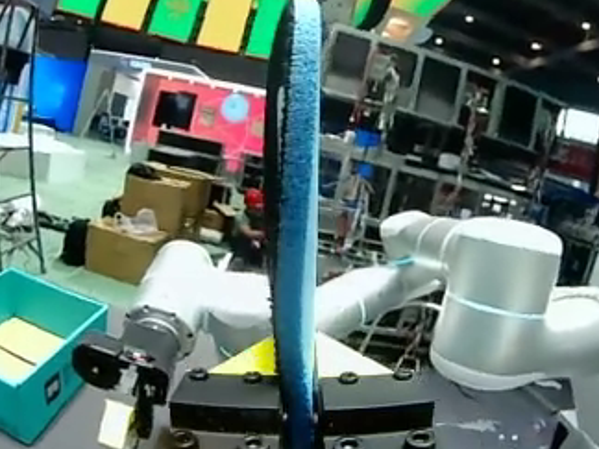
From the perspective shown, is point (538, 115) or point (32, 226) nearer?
point (538, 115)

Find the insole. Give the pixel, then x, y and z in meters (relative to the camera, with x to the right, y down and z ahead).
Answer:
(291, 305), at (-0.002, 0.017, 0.083)

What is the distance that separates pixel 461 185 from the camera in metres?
2.33

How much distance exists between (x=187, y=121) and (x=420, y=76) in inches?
208.30

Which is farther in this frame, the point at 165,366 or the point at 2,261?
the point at 2,261

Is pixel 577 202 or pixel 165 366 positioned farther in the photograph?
pixel 577 202

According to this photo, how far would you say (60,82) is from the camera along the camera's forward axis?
652.5cm

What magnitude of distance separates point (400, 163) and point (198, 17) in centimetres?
615.4

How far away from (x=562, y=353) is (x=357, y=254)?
2143 mm

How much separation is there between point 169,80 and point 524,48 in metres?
6.78

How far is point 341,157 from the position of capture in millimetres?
2398

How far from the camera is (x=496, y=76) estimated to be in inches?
86.29

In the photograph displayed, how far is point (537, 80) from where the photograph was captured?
19.929 feet

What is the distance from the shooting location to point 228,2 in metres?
6.60

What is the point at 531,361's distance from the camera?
1.126ft

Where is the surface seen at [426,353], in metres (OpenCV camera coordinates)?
(0.911, 0.962, 2.657)

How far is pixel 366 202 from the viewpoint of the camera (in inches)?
95.10

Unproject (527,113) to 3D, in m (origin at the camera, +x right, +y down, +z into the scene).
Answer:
(1.548, -0.731, 2.256)
